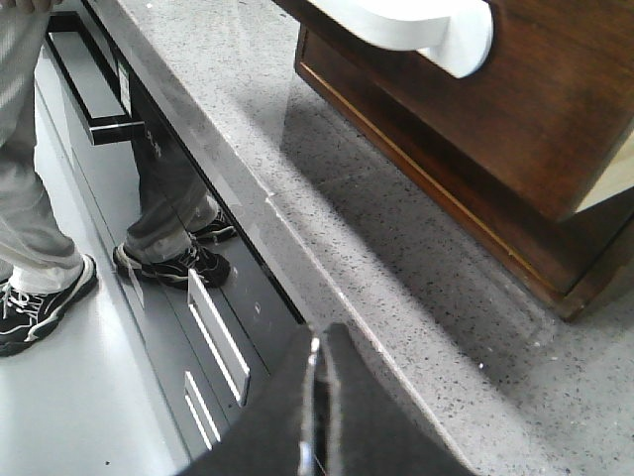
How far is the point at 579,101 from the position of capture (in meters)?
0.167

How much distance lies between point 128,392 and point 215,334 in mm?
654

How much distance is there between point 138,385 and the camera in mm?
1117

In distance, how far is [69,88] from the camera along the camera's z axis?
807 mm

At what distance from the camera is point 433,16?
18.7 cm

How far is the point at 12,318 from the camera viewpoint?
3.610 feet

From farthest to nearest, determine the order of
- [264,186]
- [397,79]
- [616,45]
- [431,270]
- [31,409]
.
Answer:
[31,409]
[264,186]
[431,270]
[397,79]
[616,45]

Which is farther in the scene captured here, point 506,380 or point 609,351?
point 609,351

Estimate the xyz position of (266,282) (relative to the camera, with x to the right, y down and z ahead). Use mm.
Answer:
(-42, 42, 376)

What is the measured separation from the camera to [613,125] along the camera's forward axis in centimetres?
16.0

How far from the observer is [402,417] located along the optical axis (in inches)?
2.92

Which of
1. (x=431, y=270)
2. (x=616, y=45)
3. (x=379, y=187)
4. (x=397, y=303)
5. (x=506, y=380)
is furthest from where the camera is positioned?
(x=379, y=187)

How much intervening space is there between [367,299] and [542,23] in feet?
0.558

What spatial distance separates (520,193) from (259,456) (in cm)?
16.4

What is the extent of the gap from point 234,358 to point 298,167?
262mm

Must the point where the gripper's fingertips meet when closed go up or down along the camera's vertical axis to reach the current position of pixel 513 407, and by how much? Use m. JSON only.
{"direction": "down", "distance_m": 0.060}

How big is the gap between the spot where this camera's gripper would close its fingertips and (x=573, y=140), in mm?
121

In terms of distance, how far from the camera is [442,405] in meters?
0.245

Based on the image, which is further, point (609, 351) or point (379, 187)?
point (379, 187)

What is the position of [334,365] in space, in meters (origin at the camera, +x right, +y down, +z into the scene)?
(0.003, 0.026, 0.090)

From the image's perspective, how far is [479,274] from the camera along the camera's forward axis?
0.322m

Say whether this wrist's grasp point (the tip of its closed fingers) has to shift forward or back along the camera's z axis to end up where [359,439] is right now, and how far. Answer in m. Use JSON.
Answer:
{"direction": "back", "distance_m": 0.049}

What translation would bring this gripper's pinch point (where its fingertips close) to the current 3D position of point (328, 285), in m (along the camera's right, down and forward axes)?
(0.004, 0.003, 0.178)

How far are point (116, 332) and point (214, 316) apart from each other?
0.764 meters

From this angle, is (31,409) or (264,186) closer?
(264,186)

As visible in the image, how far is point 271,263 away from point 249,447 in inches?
11.36

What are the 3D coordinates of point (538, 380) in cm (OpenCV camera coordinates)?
(11.9, 8.3, 26.7)
